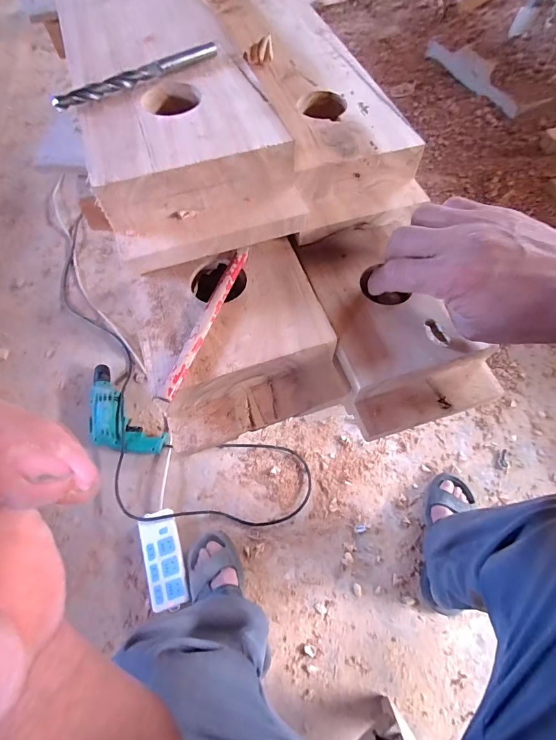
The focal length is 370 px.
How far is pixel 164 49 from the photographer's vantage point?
30.7 cm

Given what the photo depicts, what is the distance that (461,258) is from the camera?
232 mm

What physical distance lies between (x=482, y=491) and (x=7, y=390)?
1279mm

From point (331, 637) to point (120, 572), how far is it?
0.47m

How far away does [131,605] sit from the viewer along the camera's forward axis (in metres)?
0.78

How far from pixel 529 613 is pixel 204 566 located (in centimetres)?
59.4

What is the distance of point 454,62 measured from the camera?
5.047 ft

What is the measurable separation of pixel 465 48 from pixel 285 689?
222.7cm

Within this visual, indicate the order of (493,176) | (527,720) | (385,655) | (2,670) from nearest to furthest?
(2,670), (527,720), (385,655), (493,176)

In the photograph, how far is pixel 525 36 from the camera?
136.4 cm

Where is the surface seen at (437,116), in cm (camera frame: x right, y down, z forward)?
(67.8, -107.7, 155.9)

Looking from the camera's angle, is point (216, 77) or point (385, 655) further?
point (385, 655)

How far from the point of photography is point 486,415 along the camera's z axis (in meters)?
0.95

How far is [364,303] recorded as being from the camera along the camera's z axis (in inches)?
11.92

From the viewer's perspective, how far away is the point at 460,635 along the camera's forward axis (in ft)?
2.43

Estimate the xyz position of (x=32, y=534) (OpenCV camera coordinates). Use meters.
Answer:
(-0.101, 0.068, 0.151)

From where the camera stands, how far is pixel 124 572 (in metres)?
0.80

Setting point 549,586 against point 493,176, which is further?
point 493,176

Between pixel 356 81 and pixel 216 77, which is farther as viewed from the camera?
pixel 356 81

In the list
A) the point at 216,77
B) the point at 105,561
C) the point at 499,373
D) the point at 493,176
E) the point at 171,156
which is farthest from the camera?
the point at 493,176

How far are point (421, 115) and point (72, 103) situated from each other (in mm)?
1787

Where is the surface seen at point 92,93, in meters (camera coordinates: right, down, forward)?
(-0.136, -0.202, 0.269)

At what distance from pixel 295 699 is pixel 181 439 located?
28.75 inches
